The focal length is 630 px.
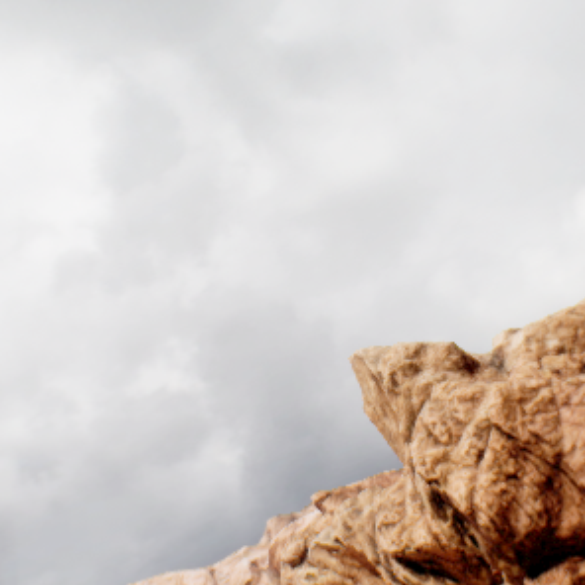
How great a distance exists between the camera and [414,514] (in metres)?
75.0

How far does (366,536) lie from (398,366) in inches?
1069

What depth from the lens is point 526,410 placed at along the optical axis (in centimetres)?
5253

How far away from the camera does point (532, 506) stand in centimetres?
5071

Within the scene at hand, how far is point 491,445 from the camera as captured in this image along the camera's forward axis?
173ft

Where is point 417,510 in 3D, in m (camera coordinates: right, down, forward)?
(14.18, 23.31, 74.88)

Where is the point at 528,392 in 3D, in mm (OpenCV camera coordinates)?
(19563, 7753, 53563)

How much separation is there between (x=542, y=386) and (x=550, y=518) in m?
9.82

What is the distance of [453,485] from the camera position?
54.2m

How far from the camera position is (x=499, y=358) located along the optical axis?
227 feet

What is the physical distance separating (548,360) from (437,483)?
1783cm

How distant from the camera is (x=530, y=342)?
215ft

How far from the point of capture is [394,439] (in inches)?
2857

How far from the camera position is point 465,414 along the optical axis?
56828mm

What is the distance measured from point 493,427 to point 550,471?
509 centimetres

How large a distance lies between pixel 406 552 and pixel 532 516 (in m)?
26.2

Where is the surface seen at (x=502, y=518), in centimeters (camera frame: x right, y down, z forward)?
(1616, 1659, 5126)

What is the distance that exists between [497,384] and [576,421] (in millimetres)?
8389
